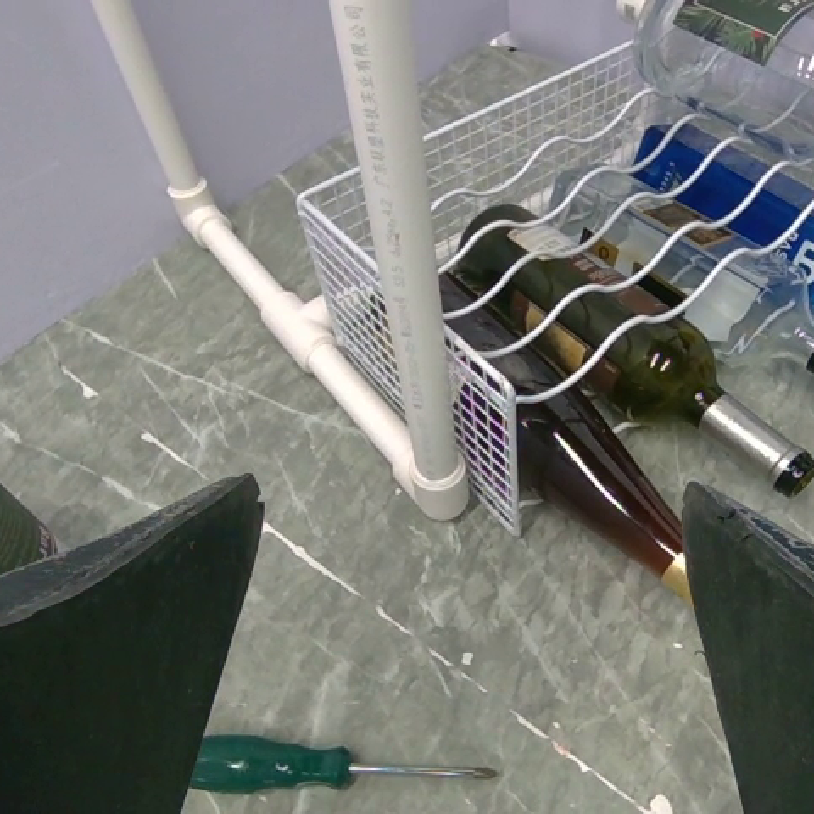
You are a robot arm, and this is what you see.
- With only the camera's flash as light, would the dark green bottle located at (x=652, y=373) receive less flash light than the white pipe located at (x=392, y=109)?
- yes
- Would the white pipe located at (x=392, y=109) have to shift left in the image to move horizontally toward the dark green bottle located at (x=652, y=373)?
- no
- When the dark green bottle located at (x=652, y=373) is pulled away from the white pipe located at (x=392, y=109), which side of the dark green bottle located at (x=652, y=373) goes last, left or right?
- left
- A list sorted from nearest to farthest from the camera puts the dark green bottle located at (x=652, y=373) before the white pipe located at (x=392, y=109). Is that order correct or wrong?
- wrong
